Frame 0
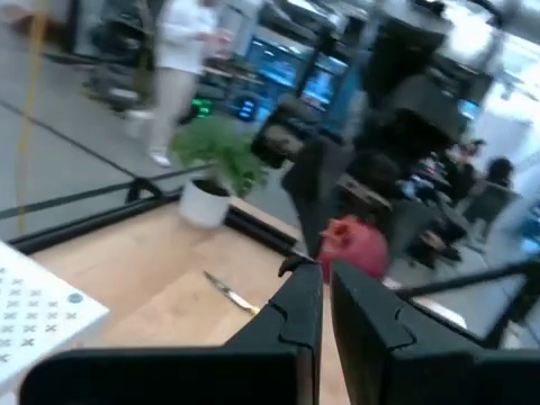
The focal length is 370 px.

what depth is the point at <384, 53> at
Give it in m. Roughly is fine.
0.3 m.

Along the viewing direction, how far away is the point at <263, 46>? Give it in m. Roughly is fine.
4.8 m.

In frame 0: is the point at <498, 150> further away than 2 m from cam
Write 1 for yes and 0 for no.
1

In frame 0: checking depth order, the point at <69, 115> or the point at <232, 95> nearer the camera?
The point at <69, 115>.

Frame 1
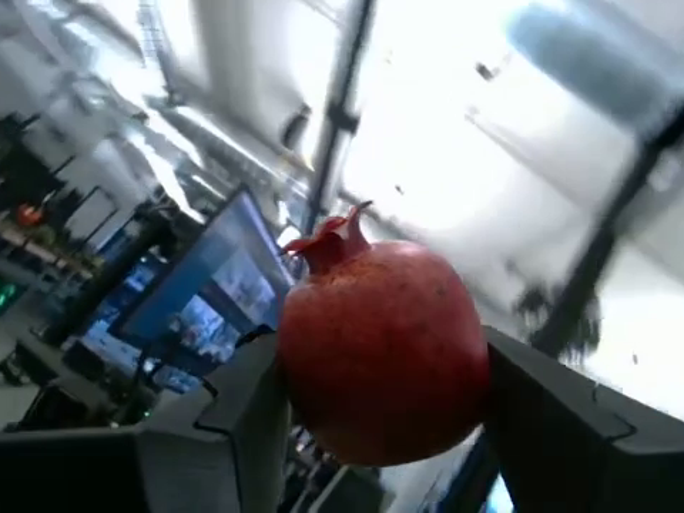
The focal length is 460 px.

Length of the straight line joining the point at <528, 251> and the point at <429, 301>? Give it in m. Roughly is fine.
3.1 m.

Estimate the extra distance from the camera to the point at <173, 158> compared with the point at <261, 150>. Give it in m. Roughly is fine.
0.7 m.

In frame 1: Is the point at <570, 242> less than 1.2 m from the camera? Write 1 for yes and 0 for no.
0

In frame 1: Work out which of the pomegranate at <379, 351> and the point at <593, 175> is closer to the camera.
The pomegranate at <379, 351>.

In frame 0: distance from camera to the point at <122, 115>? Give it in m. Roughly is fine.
4.4 m.

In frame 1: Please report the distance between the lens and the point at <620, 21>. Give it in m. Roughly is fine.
1.6 m.

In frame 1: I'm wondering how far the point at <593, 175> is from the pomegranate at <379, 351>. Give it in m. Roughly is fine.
2.5 m.

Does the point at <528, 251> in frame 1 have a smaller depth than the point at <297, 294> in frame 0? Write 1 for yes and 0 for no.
0

